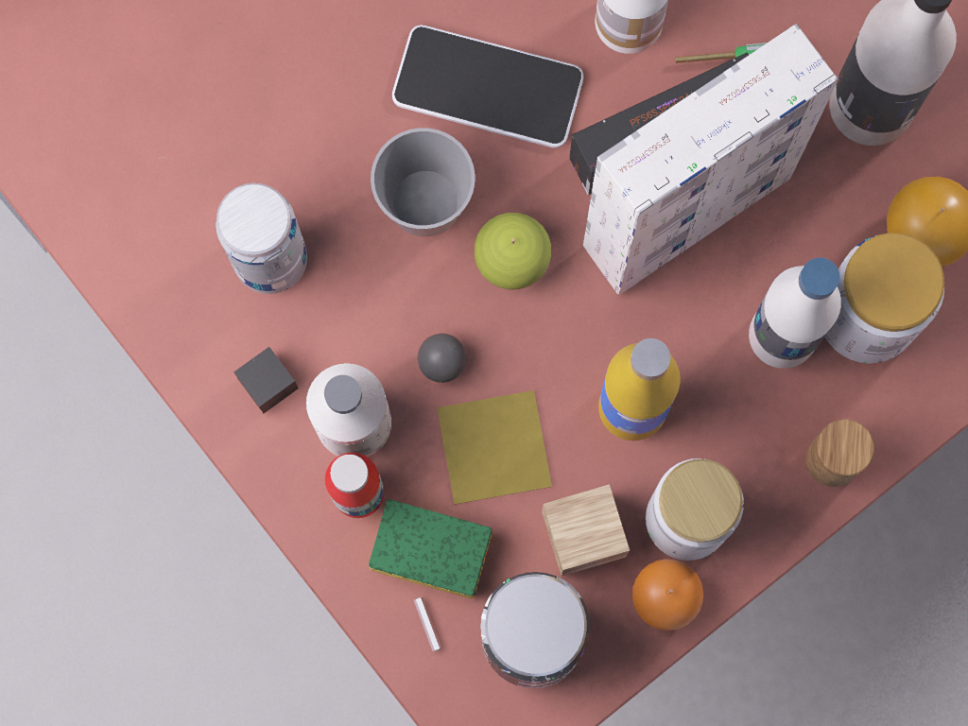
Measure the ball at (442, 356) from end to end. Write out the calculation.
Actual span ≈ 4.1 cm
Endpoints: (442, 334), (442, 382)
Span in pixels = 382 - 334 = 48 px
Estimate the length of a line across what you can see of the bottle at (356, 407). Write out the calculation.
Actual span ≈ 6.4 cm
Endpoints: (314, 429), (384, 394)
Span in pixels = √((384 - 314)² + (429 - 394)²) = 78 px
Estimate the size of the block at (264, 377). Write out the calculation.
Actual span ≈ 4.4 cm
Endpoints: (251, 359), (281, 400)
Span in pixels = √((281 - 251)² + (400 - 359)²) = 51 px
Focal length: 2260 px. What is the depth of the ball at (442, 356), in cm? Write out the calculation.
Depth = focal length · actual span / span in pixels = 2260 · 4.1 / 48 = 193.0 cm
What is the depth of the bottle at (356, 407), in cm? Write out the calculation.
Depth = focal length · actual span / span in pixels = 2260 · 6.4 / 78 = 185.4 cm
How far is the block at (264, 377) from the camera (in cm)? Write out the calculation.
Depth = focal length · actual span / span in pixels = 2260 · 4.4 / 51 = 195.0 cm
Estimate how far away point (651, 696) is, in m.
2.64
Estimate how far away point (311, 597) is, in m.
2.67
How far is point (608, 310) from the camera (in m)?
1.99
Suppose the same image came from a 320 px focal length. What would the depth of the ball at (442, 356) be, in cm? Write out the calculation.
Depth = focal length · actual span / span in pixels = 320 · 4.1 / 48 = 27.3 cm
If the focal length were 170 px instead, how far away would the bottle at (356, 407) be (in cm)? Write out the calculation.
Depth = focal length · actual span / span in pixels = 170 · 6.4 / 78 = 13.9 cm
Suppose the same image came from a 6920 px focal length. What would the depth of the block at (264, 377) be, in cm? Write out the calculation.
Depth = focal length · actual span / span in pixels = 6920 · 4.4 / 51 = 597.0 cm
